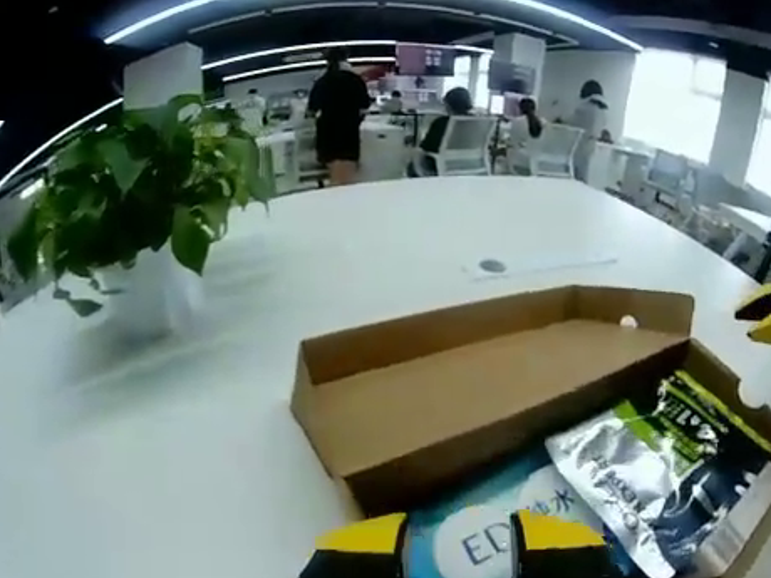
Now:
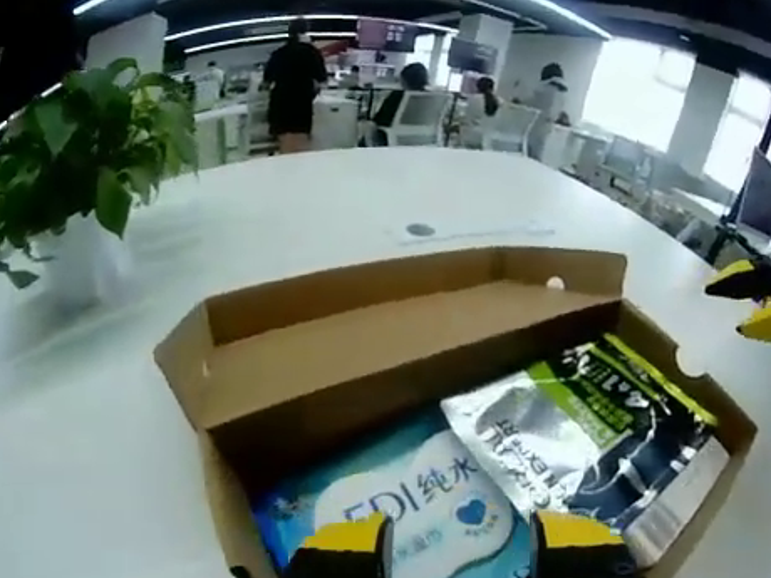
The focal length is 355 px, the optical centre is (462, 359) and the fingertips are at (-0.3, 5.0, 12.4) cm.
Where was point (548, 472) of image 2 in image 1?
[636, 499]
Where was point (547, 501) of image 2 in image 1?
[636, 525]
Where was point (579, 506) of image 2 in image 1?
[661, 528]
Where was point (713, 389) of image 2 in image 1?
[770, 419]
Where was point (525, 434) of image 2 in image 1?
[616, 467]
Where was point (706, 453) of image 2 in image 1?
[764, 477]
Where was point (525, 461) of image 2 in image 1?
[617, 491]
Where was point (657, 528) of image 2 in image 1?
[725, 545]
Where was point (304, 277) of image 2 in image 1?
[401, 319]
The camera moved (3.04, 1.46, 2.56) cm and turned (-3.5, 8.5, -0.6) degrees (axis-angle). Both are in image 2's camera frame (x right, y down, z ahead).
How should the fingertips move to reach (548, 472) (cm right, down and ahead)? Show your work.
In image 1: (636, 499)
Lens distortion: too large to triangulate
Depth ≈ 17.3 cm
Right of the camera ≈ 4.4 cm
Down from the camera ≈ 5.8 cm
From the fingertips = (right, down, depth) − fingertips = (4.4, 5.8, 17.3) − (-0.3, 5.0, 12.4) = (4.7, 0.8, 4.9) cm
Between the fingers? no
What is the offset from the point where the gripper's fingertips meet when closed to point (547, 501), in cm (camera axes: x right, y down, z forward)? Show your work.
In image 1: (636, 525)
Lens distortion: too large to triangulate
Depth ≈ 16.1 cm
Right of the camera ≈ 4.2 cm
Down from the camera ≈ 7.0 cm
From the fingertips = (right, down, depth) − fingertips = (4.2, 7.0, 16.1) − (-0.3, 5.0, 12.4) = (4.5, 2.0, 3.7) cm
Between the fingers? no
